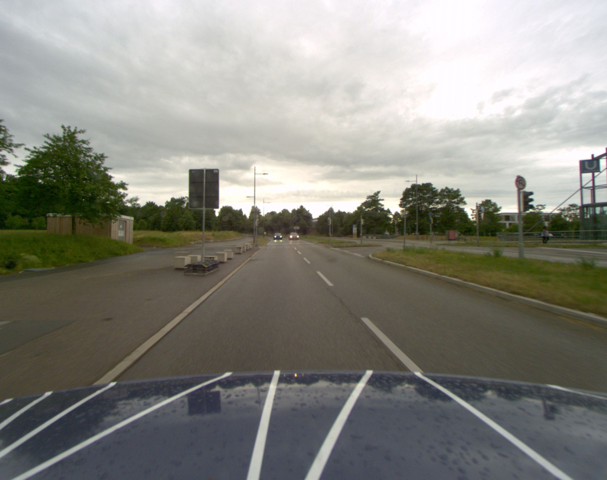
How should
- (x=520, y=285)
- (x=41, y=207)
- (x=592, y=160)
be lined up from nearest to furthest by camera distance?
(x=520, y=285)
(x=41, y=207)
(x=592, y=160)

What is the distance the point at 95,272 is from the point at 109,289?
4325mm

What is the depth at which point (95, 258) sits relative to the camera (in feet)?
45.7

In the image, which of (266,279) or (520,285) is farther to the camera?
(266,279)

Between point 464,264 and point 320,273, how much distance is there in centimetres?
595

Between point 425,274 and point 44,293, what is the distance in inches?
466

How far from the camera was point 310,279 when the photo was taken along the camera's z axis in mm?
10075

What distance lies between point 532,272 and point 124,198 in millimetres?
19527

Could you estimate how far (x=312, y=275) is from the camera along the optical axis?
1100cm

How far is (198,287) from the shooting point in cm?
829

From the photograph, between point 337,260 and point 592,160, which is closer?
point 337,260

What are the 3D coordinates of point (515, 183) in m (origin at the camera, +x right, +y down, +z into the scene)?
(8.71, -2.34, 12.24)

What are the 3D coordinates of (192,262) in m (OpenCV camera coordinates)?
(-4.95, 0.98, 11.62)

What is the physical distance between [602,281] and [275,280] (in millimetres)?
9473

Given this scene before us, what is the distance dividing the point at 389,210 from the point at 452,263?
5794 centimetres

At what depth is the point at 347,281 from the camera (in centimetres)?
955

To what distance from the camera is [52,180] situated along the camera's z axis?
14152 mm

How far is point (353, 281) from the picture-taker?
9.61m

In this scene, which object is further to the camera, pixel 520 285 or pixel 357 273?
pixel 357 273

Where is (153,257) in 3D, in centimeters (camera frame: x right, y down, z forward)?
(-955, 108, 1639)

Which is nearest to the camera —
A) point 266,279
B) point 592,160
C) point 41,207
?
point 266,279

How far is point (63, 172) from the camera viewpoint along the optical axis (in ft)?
46.4

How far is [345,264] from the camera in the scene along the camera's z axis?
14.2 meters
